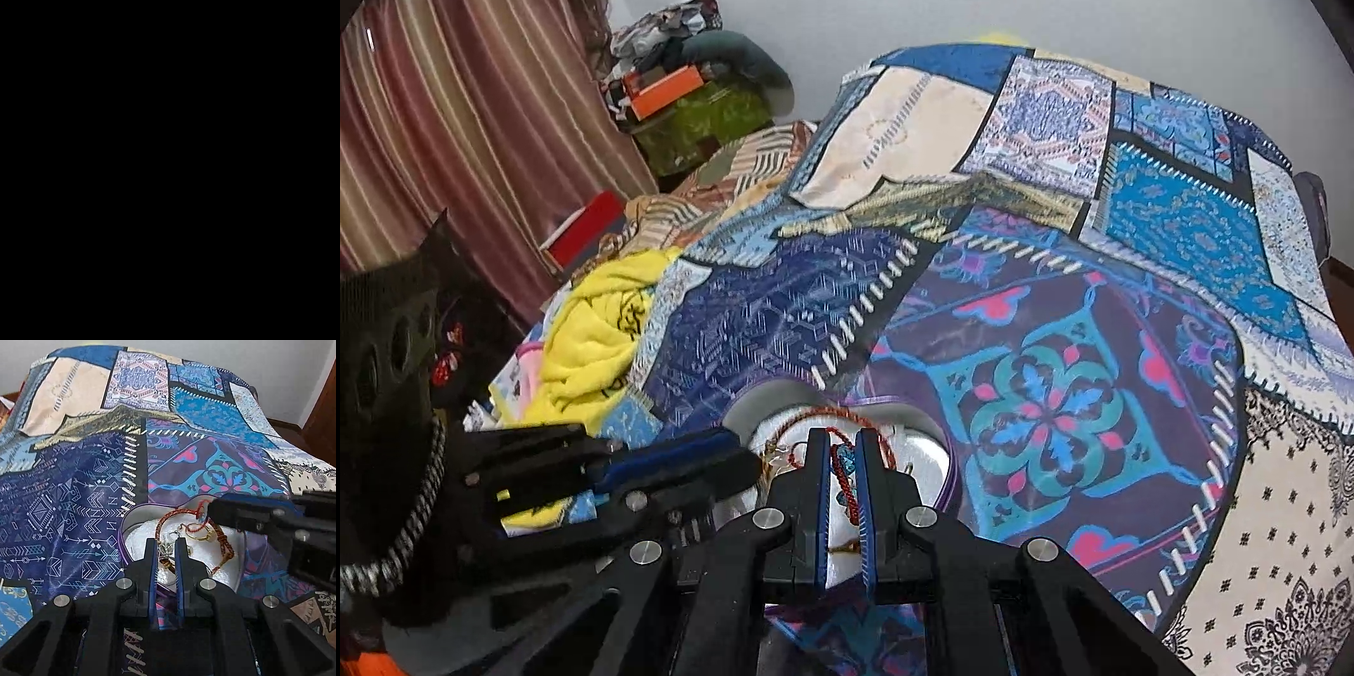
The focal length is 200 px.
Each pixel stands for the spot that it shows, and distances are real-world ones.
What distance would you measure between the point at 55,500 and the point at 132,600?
0.130m

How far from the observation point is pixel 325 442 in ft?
4.719

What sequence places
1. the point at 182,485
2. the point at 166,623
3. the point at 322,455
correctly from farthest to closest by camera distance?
the point at 322,455, the point at 182,485, the point at 166,623

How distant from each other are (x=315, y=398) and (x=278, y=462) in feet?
6.615

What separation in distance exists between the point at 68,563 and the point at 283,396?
6.749 feet

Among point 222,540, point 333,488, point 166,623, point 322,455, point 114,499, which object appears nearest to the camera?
point 166,623

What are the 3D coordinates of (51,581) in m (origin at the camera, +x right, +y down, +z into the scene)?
(-0.089, 0.058, 0.130)

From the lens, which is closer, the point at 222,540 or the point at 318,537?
the point at 318,537

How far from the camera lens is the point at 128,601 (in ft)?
0.243

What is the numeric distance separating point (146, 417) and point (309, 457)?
385 mm

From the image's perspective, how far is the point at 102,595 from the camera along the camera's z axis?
0.238 feet

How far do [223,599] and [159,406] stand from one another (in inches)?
18.51

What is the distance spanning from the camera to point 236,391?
588 mm

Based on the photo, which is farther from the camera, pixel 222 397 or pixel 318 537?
pixel 222 397

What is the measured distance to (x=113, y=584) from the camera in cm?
7.9

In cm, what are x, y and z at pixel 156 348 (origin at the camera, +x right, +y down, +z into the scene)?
(-7.1, -101.1, 100.9)

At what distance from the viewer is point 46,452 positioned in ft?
0.721

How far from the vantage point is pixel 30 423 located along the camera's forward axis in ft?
0.987

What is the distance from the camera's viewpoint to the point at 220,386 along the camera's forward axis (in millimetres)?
566

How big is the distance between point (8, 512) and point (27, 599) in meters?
0.091

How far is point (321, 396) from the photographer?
134.4 centimetres

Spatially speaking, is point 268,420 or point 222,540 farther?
point 268,420

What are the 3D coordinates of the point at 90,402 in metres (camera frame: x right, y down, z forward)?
(-0.178, -0.234, 0.392)
